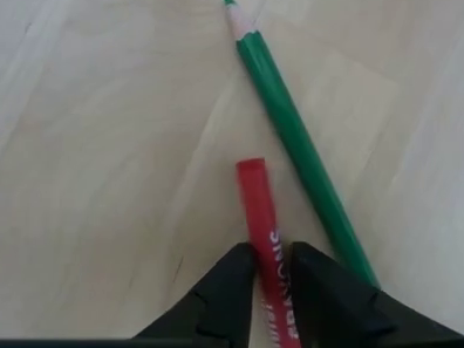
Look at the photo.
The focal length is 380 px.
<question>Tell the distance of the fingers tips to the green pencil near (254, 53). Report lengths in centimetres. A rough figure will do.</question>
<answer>6 centimetres</answer>
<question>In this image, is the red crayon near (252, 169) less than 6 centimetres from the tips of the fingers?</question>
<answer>yes</answer>
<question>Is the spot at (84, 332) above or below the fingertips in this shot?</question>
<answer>below</answer>
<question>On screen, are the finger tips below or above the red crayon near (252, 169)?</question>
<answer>below</answer>
